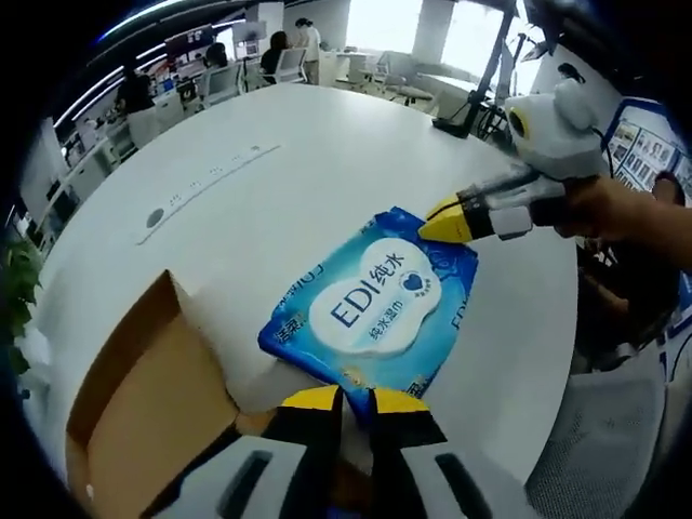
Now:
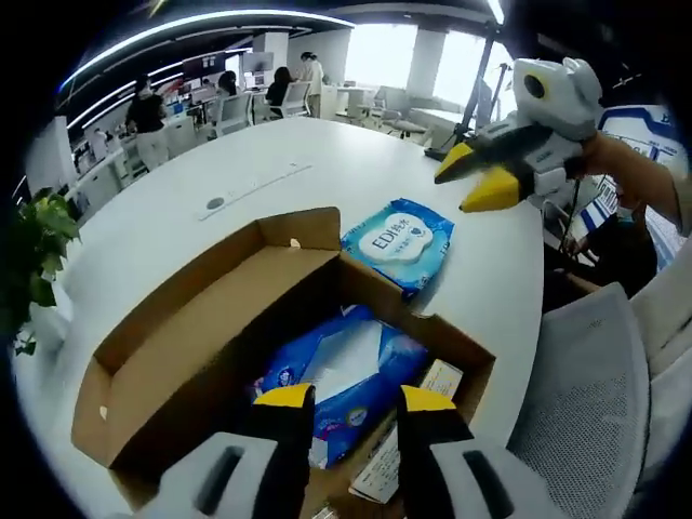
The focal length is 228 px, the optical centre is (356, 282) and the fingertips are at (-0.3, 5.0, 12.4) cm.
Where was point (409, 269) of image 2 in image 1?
[390, 370]
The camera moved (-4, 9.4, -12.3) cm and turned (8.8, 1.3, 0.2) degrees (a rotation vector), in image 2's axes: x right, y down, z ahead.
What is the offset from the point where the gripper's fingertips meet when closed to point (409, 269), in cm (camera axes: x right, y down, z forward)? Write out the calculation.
Match in image 1: (390, 370)
Lens distortion: small
Corrected for the turn = (390, 370) rotated by (-8.8, -1.3, -0.2) degrees = (387, 413)
Disparity in y = 413 - 269 = 144 px
Pixels from centre = 413 - 282 = 131 px
Depth = (focal length * move down - pixels from centre * move ahead) / disparity = (228 * 9.4 - 131 * (-12.3)) / 144 = (2143.2 - (-1611.3)) / 144 = 3754.5 / 144 = 26.1 cm
Right of the camera = (x - centre x) * depth / focal length = (409 - 356) * 26.1 / 228 = 6.1 cm
Down from the camera = (y - centre y) * depth / focal length = (269 - 282) * 26.1 / 228 = -1.5 cm
From the fingertips = (right, down, depth) - fingertips = (6.1, -1.5, 26.1) - (-0.3, 5.0, 12.4) = (6.4, -6.5, 13.7) cm
If I closed now, would that point be between the fingertips? no
